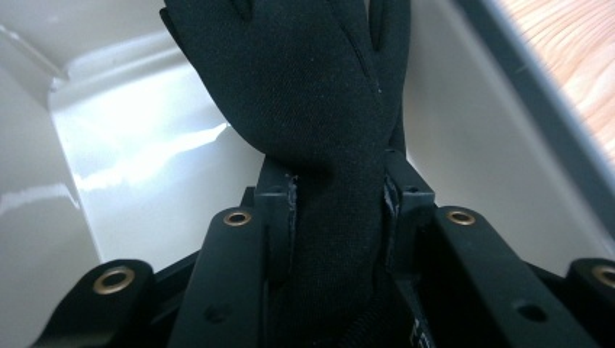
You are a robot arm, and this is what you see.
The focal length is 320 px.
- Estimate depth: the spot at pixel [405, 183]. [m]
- 0.086 m
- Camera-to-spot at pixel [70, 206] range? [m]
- 0.160 m
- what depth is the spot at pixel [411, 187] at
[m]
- 0.084 m
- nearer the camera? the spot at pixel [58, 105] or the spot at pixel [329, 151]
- the spot at pixel [329, 151]
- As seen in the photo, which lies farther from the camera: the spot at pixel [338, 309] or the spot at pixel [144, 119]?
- the spot at pixel [144, 119]
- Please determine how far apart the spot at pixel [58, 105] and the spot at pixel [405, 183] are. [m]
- 0.190 m
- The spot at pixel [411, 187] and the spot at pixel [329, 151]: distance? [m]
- 0.024 m
